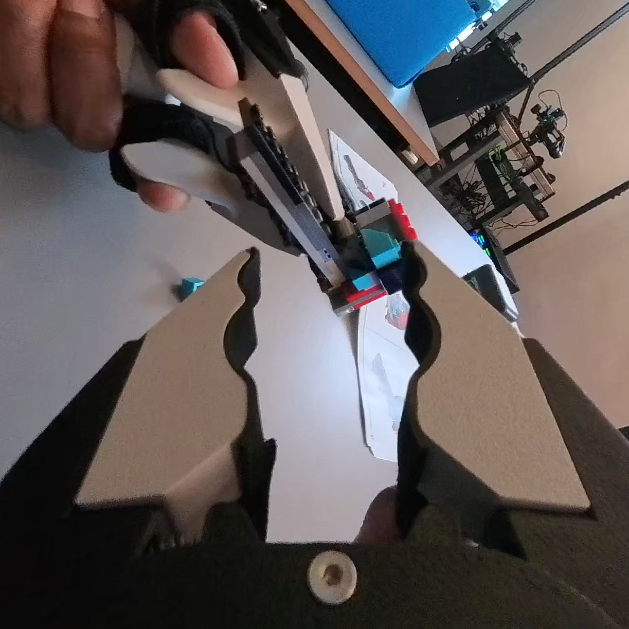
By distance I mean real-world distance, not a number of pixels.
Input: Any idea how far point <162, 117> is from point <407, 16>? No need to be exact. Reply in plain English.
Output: The distance of point <162, 117> from point <407, 16> is about 1.14 m.
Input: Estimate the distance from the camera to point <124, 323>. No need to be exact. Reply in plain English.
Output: The photo places point <124, 323> at a depth of 0.19 m.
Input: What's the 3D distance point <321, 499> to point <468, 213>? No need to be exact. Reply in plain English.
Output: distance from point <321, 499> to point <468, 213> is roughly 3.13 m
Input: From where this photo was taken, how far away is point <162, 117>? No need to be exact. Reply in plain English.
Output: Point <162, 117> sits 0.18 m from the camera.
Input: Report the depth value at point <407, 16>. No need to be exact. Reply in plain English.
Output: The range from the camera to point <407, 16> is 1.03 m.
